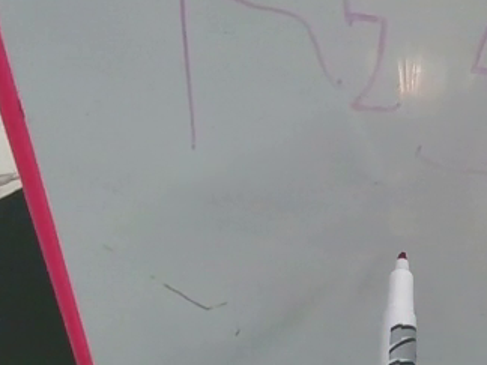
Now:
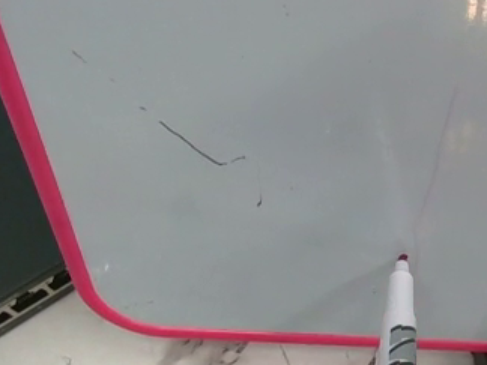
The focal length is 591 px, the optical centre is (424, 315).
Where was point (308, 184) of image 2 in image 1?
[273, 313]
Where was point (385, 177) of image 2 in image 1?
[329, 305]
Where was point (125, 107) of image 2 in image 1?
[140, 273]
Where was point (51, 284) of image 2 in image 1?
out of view
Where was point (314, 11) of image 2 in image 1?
[274, 208]
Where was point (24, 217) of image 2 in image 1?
[42, 341]
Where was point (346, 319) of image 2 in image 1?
out of view
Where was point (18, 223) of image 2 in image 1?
[37, 346]
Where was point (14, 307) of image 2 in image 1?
out of view
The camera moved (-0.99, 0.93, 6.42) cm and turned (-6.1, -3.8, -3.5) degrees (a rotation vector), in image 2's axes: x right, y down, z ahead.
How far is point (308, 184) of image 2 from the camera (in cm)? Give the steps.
Match in image 1: (273, 313)
Lens distortion: small
With the camera's turn undone = (273, 313) rotated by (6.1, 3.8, 3.5) degrees = (316, 242)
Parallax in y = 242 − 184 = 58 px
Pixels from centre = 242 − 315 = -73 px
Depth = (focal length × move down − pixels from centre × move ahead) ÷ parallax = (591 × 0.93 − (-73) × 6.42) ÷ 58 = (549.63 − (-468.66)) ÷ 58 = 1018.29 ÷ 58 = 17.6 cm
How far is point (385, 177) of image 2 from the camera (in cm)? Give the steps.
Match in image 1: (329, 305)
Lens distortion: small
With the camera's turn undone = (329, 305) rotated by (6.1, 3.8, 3.5) degrees = (371, 237)
Parallax in y = 237 − 177 = 60 px
Pixels from centre = 237 − 315 = -78 px
Depth = (focal length × move down − pixels from centre × move ahead) ÷ parallax = (591 × 0.93 − (-78) × 6.42) ÷ 60 = (549.63 − (-500.76)) ÷ 60 = 1050.39 ÷ 60 = 17.5 cm
